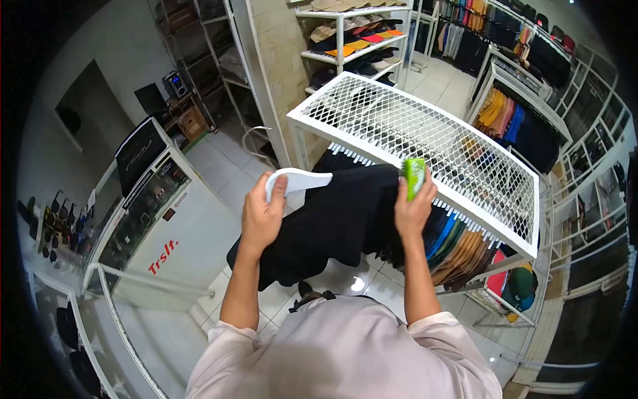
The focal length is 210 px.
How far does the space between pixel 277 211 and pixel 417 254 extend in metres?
0.291

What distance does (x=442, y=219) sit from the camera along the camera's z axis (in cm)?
68.2

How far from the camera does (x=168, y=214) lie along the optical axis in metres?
0.766

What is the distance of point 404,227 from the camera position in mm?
407

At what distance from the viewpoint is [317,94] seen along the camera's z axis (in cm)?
71.3

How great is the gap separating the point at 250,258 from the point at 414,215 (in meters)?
0.329

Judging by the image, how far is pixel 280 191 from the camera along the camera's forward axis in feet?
1.025

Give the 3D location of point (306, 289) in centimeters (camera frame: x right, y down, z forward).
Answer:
(-16.6, 63.7, 133.0)

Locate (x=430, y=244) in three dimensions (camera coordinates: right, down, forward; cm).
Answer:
(38.0, 17.8, 70.2)

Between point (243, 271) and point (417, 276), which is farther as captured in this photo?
point (417, 276)

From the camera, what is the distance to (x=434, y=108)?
0.680m

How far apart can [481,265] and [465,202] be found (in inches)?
16.06

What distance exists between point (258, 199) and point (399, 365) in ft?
1.035

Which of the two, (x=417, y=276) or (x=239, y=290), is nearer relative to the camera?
(x=239, y=290)

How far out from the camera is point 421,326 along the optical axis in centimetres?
33.0

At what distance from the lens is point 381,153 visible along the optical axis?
0.565 m

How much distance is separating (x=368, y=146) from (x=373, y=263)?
1129mm

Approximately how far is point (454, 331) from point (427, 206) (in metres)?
0.279

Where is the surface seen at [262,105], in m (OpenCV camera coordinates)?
(-0.394, -0.535, 1.056)

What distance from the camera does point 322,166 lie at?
0.832 meters
